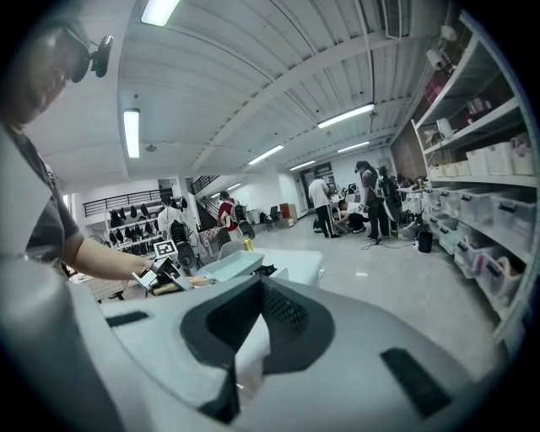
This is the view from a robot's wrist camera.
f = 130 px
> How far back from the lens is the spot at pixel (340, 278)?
146.6 cm.
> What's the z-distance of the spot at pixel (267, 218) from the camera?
527.1 cm.
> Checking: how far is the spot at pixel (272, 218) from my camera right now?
518.3 cm.
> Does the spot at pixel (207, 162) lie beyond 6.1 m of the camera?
No.
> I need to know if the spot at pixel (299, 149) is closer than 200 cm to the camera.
No.
